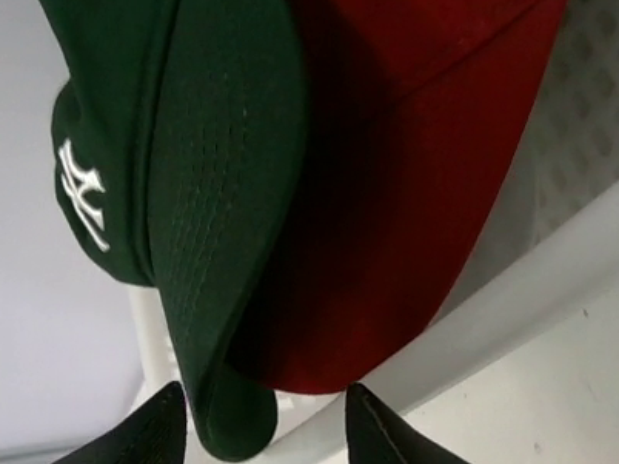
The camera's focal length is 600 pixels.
> Would it be wrong to deny that the red cap at [390, 181] is to the left of the green cap at [191, 134], from the camera's perspective?
no
> For someone standing behind the camera and facing the same way, is the green cap at [191, 134] to their left or right of the red cap at [390, 181]?
left
